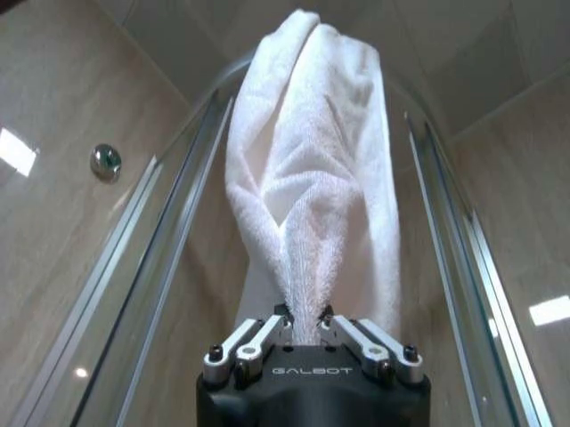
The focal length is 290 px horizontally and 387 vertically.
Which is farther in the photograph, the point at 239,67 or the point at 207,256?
the point at 207,256

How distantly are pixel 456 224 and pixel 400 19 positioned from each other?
67.7 centimetres

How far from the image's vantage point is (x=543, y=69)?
1082 millimetres

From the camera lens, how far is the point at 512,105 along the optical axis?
1.151 meters

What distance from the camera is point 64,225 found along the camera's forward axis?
2.678 ft

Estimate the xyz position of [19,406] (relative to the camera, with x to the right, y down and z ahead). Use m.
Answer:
(-0.576, 0.303, 0.622)

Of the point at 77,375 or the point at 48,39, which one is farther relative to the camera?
the point at 48,39

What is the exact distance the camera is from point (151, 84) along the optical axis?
1.225m

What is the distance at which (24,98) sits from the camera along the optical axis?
33.32 inches

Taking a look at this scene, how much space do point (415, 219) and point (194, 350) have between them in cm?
96.9

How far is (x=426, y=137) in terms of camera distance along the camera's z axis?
2.802 ft

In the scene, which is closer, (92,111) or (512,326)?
(512,326)

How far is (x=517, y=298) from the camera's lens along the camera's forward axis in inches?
33.77

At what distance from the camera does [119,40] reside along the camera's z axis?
45.81 inches

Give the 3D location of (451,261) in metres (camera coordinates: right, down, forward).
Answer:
(0.335, 0.067, 0.591)

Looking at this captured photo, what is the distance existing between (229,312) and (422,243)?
0.810m

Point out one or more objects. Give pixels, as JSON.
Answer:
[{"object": "big white fluffy cloth towel", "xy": [311, 168]}]

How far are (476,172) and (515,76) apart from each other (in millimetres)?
302
